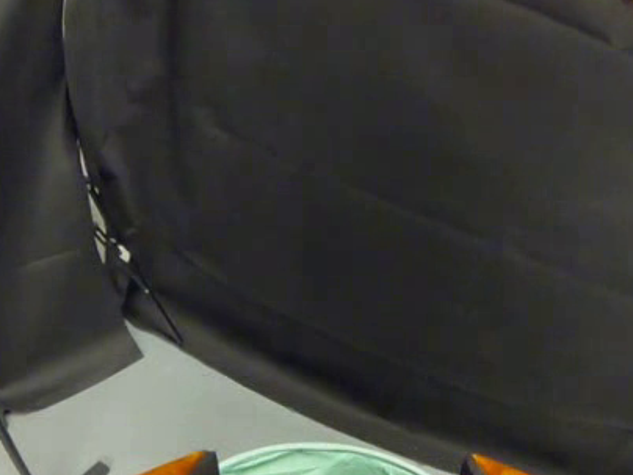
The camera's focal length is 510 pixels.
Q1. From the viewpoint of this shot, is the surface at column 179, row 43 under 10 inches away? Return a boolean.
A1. False

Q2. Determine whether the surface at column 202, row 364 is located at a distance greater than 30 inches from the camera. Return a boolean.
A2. True

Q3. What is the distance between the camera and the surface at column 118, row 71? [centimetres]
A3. 73.9

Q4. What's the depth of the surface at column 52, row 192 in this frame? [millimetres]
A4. 792

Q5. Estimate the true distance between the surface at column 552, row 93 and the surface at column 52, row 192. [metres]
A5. 0.803

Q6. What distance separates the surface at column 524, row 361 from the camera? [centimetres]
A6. 76.0

